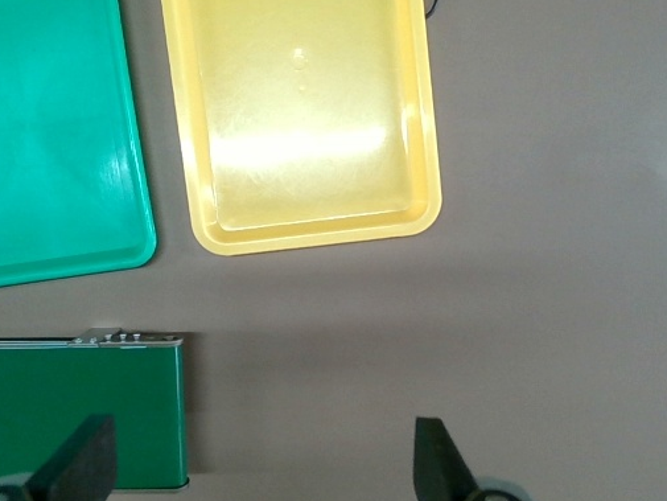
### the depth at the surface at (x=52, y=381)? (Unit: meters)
0.50 m or so.

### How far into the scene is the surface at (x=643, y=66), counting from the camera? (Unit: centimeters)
It's 56 cm away.

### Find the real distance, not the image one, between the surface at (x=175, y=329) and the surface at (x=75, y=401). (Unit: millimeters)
~122 mm

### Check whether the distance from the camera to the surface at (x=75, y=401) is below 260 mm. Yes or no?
no

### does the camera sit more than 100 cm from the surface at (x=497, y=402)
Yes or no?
no

